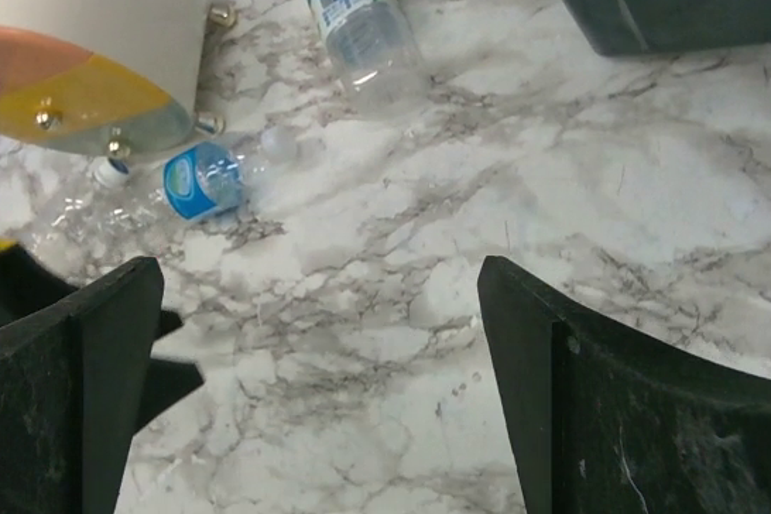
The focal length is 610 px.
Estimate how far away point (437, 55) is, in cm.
50.5
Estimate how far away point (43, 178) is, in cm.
77.1
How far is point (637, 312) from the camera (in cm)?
37.5
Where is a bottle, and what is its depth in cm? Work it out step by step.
Location: (363, 24)
Edges: (321, 33), (397, 4)
Span in pixels = √((397 − 321)² + (33 − 4)²) = 81 px
Real span ≈ 6.5 cm
Depth = focal length × real span ÷ span in pixels = 610 × 6.5 ÷ 81 = 49.0 cm
